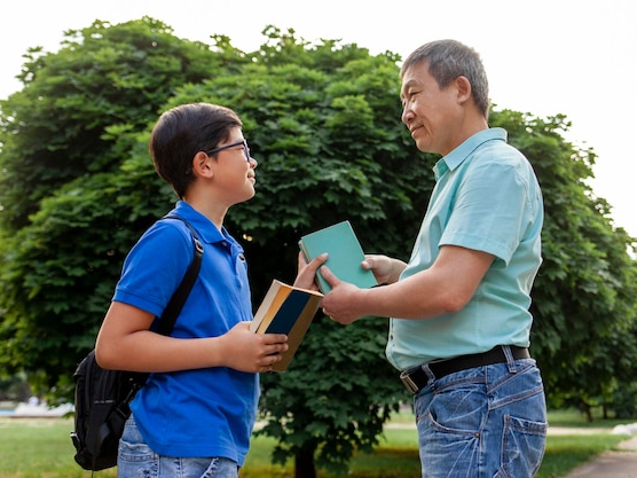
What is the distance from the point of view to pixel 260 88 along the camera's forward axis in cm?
882

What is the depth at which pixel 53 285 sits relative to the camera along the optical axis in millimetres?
8468

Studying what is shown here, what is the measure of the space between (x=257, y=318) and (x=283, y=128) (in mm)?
6423

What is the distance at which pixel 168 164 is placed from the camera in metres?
2.38

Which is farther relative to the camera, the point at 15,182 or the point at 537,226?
the point at 15,182

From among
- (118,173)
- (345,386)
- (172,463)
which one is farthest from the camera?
(118,173)

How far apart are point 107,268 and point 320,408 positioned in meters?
3.01

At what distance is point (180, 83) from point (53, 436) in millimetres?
14129

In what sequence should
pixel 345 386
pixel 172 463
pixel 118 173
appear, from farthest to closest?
pixel 118 173
pixel 345 386
pixel 172 463

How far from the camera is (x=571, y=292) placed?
30.6 feet

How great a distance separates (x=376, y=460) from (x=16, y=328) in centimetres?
686

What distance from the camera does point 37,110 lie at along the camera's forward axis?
977 cm

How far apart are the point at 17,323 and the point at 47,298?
932 mm

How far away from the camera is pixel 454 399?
6.68 feet

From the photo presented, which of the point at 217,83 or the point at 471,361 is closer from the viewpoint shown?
the point at 471,361

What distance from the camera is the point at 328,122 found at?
8.57m

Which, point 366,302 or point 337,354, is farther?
point 337,354

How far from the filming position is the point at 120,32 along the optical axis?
10623 mm

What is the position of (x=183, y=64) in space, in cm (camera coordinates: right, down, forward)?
(-191, -247, 1070)

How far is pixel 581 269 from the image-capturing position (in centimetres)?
905

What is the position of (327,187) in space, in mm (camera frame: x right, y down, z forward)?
(94, -564, 8250)

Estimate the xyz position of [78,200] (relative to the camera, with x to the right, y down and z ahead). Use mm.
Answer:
(-2766, -449, 8709)

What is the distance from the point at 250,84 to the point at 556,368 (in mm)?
5751
